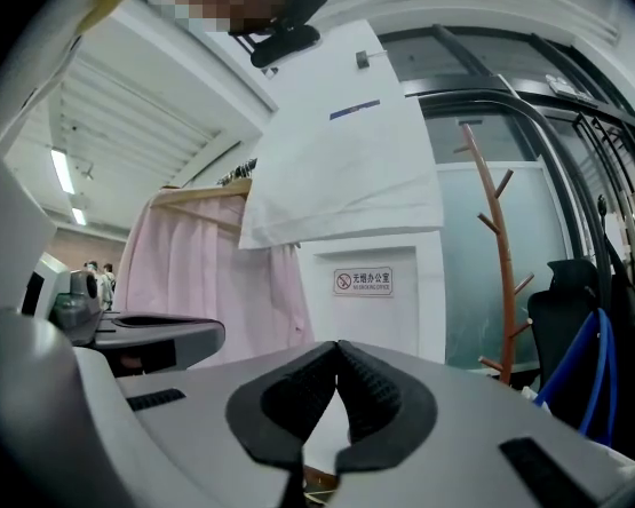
Of the spot at x=382, y=307 and the pink garment near x=184, y=269, the one in front from the camera's view is the pink garment near x=184, y=269.
For the spot at x=458, y=139 versus the no-smoking sign near x=360, y=282, the deeper object is the spot at x=458, y=139.
As the crow flies, the no-smoking sign near x=360, y=282 to the spot at x=352, y=110 is 952 mm.
As for the spot at x=396, y=334 and the spot at x=481, y=164, the farther away is the spot at x=396, y=334.
Given the spot at x=352, y=110 and the spot at x=285, y=208, the farther one from the lens is the spot at x=352, y=110.
As the crow flies, the pink garment near x=184, y=269 to the spot at x=292, y=263 is 336 mm.
In camera coordinates, the spot at x=292, y=263 has a depth of 588 mm.
